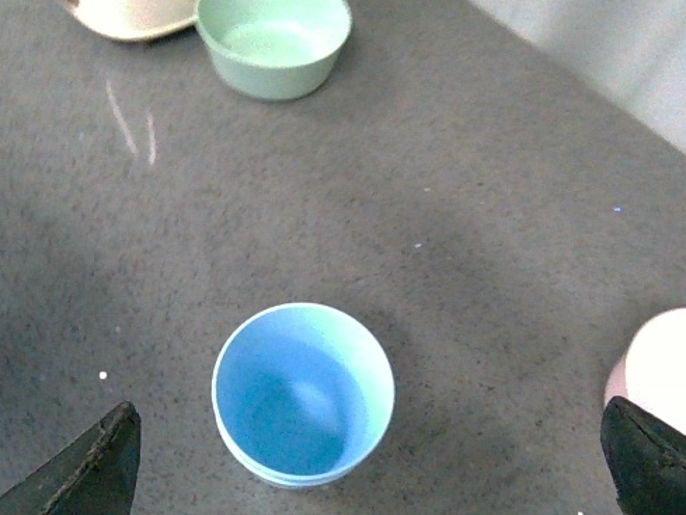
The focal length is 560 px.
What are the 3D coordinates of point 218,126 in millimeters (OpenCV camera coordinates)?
(-98, -101, 439)

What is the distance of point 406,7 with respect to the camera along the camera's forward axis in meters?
0.56

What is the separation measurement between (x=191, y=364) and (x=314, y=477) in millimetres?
136

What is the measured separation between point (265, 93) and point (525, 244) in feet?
0.77

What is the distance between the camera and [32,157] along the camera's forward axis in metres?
0.40

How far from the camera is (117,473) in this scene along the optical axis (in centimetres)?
8.5

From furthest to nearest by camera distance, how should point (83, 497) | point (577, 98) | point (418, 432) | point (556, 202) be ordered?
point (577, 98), point (556, 202), point (418, 432), point (83, 497)

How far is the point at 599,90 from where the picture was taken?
55.4 cm

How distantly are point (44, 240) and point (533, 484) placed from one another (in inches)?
13.54

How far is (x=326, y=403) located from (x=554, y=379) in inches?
6.17

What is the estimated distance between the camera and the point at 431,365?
0.36 meters

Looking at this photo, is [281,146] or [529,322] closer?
[529,322]

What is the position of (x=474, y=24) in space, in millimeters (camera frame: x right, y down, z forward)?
(128, -226, 561)

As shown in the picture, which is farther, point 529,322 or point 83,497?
point 529,322

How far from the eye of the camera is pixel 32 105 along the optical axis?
42.3cm

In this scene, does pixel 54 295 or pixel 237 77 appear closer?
pixel 54 295

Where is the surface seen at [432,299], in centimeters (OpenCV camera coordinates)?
(6.1, 2.9, 38.3)

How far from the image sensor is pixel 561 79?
1.755 feet

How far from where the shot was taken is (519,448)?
0.34 m

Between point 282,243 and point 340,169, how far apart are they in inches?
3.28

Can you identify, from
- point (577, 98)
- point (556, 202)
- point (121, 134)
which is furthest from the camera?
point (577, 98)

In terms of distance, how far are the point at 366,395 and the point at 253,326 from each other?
0.07 meters

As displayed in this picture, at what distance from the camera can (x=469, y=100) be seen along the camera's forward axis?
499 millimetres
